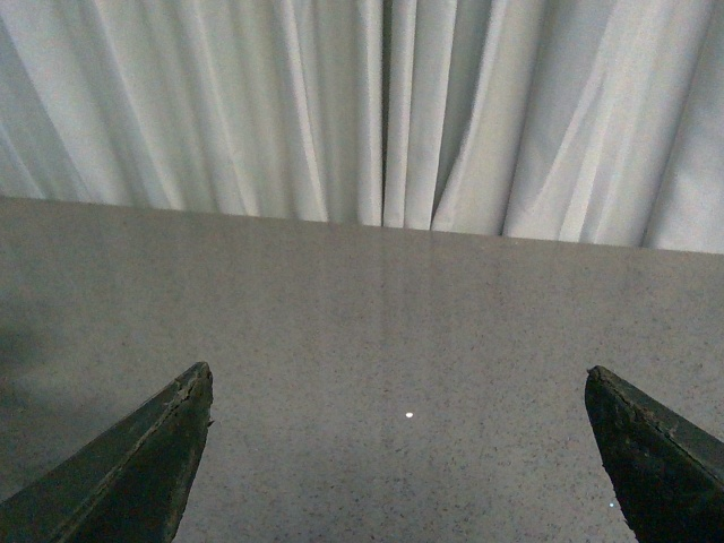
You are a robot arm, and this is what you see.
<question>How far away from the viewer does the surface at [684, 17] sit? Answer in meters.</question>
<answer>0.472 meters.</answer>
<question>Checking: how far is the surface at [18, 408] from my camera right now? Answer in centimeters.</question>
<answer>40.1 centimeters.</answer>
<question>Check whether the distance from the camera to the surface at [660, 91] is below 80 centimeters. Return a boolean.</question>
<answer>True</answer>
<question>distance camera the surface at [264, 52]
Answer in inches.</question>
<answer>23.9 inches.</answer>
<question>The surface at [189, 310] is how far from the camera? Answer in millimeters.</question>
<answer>522 millimeters.</answer>
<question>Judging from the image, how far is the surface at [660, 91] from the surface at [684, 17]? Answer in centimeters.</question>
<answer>7.4 centimeters.</answer>
